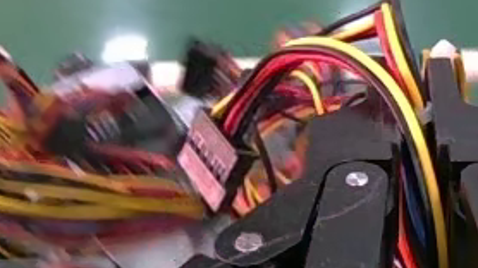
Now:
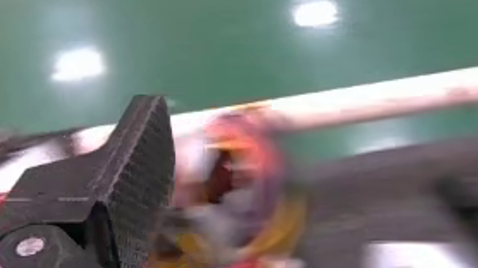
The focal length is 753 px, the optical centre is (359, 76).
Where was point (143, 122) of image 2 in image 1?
moved
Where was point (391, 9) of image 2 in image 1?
[437, 23]
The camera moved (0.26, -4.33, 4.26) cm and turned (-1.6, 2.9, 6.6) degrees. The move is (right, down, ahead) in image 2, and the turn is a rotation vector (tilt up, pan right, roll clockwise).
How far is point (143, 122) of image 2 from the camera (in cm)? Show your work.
Match in image 1: it moved, so can't triangulate
Estimated depth ≈ 13.3 cm
